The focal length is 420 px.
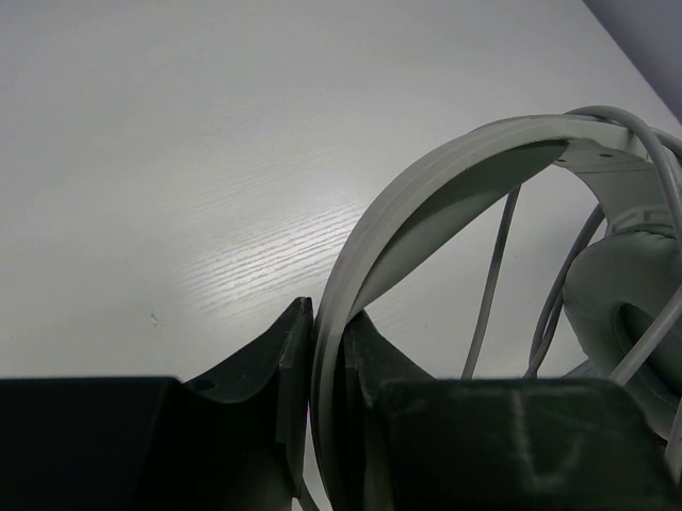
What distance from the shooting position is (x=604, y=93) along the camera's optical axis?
1.691 feet

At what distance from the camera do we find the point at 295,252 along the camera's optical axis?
1.120 ft

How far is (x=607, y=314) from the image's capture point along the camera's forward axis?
17.7 cm

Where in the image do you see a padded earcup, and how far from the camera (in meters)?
[623, 309], 0.173 meters

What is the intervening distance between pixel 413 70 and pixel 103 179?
325 millimetres

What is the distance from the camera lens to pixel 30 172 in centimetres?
31.2

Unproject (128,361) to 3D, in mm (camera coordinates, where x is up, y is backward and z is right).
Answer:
(-68, -283, -148)

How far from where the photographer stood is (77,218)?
1.012 feet

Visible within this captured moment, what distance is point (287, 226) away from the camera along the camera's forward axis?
0.348 m

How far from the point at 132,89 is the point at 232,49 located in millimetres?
104

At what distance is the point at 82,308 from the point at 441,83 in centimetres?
40.2

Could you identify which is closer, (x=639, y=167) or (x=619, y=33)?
(x=639, y=167)

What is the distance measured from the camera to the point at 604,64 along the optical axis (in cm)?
53.7

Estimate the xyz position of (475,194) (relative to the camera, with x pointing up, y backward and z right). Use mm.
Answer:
(20, -123, 39)

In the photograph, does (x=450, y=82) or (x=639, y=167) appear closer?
(x=639, y=167)

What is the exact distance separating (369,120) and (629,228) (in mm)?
291

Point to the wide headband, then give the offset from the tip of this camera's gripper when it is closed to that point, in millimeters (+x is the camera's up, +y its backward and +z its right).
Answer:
(426,202), offset (33, 33, 29)

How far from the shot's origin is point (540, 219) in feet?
1.368

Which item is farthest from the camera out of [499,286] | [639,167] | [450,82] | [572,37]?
[572,37]
